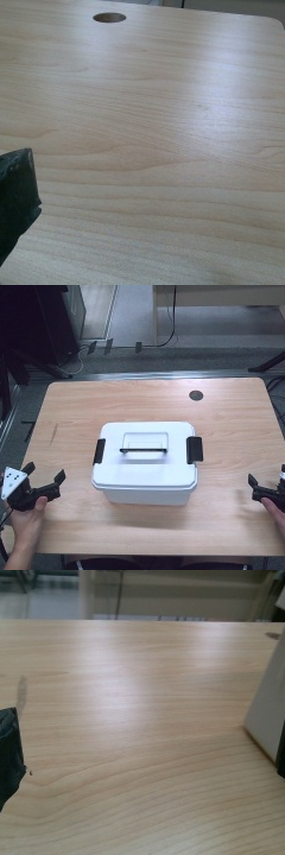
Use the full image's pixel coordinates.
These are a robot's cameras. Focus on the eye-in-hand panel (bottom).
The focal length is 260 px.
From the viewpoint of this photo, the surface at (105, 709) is 26 cm away.
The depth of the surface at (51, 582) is 317 cm.
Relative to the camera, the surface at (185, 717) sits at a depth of 27 cm.
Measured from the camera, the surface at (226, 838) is 17 cm away.
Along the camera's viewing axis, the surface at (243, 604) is 175 cm out.
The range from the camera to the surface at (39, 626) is 41 cm.
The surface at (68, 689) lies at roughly 28 cm from the camera.
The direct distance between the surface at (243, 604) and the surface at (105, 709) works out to 180 cm.
